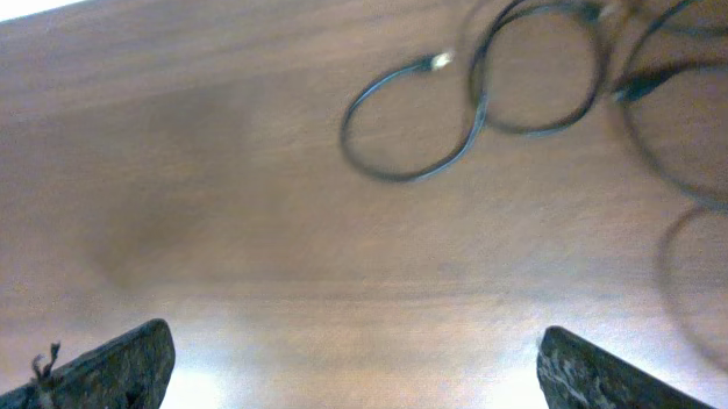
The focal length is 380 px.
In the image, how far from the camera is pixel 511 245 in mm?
366

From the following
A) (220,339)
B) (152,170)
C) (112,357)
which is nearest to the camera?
(112,357)

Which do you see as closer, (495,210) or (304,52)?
(495,210)

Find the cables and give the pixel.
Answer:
(477,107)

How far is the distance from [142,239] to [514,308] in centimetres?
42.0

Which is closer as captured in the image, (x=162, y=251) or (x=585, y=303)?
(x=585, y=303)

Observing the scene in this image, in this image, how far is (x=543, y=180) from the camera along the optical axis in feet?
1.201

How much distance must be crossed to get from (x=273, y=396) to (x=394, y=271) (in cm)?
18.7

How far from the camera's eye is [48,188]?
1.564 ft

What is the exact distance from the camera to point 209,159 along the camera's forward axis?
1.431 ft

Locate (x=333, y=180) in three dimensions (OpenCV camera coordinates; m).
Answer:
(-0.033, -0.026, 0.405)

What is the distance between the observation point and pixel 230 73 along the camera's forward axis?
44.1 centimetres

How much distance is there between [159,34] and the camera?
466 mm

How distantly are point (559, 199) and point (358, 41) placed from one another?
266mm

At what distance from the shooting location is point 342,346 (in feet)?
1.272

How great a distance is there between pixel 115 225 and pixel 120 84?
0.180m

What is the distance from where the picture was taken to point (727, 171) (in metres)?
0.338

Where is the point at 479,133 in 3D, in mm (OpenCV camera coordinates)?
(116, -72, 381)
